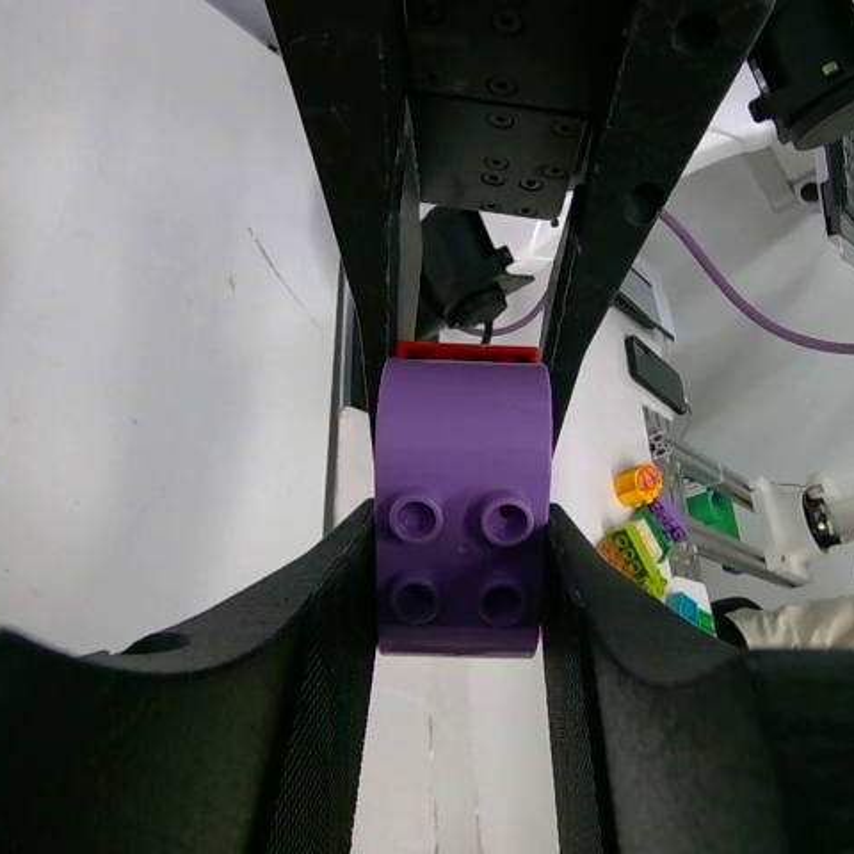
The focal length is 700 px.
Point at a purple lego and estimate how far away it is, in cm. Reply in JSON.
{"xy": [463, 435], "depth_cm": 12.0}
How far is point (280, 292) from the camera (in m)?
0.53
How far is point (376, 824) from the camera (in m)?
0.43
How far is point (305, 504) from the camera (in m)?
0.48
